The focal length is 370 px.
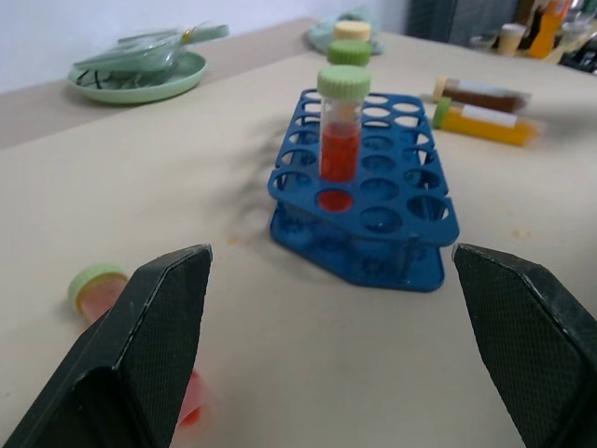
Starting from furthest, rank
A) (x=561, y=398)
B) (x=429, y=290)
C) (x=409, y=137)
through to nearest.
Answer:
(x=409, y=137)
(x=429, y=290)
(x=561, y=398)

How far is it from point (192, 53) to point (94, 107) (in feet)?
0.562

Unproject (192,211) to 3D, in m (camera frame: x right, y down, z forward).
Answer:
(-0.086, -0.013, 0.303)

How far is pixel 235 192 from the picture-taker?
32.5 cm

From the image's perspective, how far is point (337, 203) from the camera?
0.248 metres

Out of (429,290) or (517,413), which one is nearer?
(517,413)

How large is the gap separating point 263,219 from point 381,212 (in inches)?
3.88

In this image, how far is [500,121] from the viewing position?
0.396 metres

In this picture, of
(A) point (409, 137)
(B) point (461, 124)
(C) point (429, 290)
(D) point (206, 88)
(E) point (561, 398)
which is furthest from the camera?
(D) point (206, 88)

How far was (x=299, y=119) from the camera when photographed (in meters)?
0.359

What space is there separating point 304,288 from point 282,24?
77.7 cm

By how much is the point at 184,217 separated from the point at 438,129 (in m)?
0.311

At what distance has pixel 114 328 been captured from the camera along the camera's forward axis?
6.1 cm

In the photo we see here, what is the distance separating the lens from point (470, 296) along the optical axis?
0.304ft

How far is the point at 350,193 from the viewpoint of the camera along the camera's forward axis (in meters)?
0.253

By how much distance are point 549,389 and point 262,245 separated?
0.221 metres

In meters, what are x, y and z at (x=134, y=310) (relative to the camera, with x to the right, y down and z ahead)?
(-0.029, 0.015, 0.064)

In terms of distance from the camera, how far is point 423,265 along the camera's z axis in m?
0.250

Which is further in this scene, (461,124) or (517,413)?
(461,124)

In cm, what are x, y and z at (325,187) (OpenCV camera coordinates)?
(2.0, -2.8, 25.9)

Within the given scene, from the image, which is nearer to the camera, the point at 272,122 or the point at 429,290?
the point at 429,290

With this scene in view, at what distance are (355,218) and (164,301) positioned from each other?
17.4cm

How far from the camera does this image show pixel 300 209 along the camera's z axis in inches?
9.59
